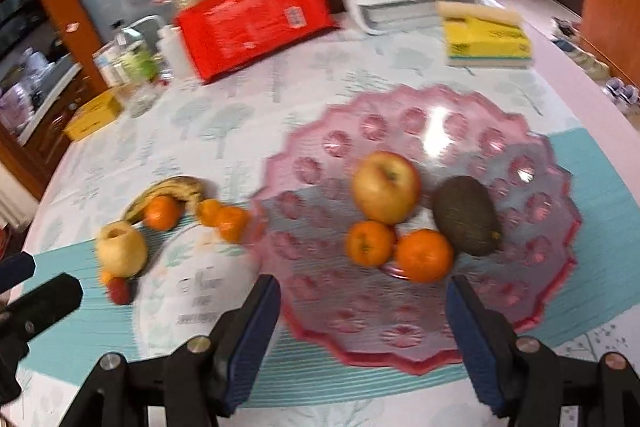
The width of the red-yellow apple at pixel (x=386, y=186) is 62 millimeters.
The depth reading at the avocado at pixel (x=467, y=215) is 243 millimeters.
